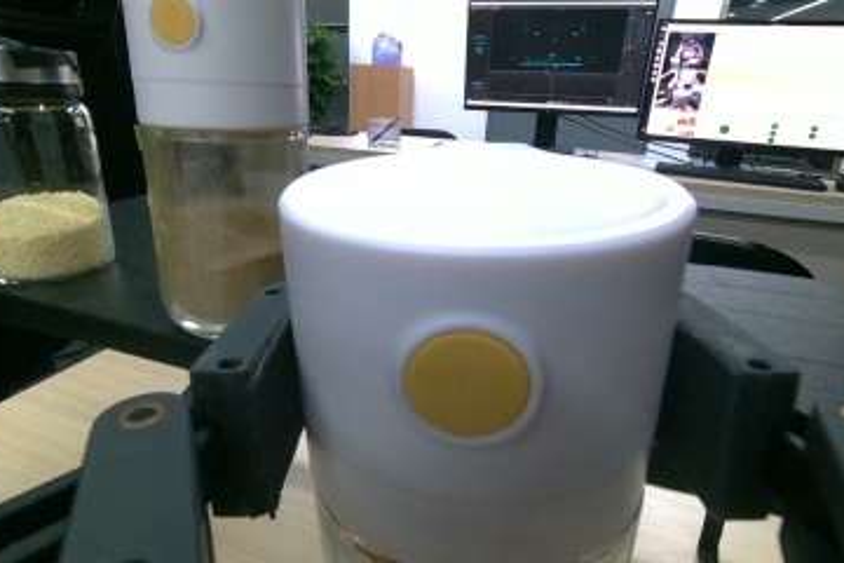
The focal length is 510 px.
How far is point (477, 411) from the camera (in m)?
0.062
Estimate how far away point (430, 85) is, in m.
4.531
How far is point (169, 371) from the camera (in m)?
0.570
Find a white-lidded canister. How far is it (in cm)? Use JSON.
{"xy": [488, 259], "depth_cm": 5.5}
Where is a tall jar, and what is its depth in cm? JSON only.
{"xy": [12, 113], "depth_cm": 22.0}
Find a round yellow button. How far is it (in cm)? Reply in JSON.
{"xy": [467, 378], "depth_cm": 6.0}
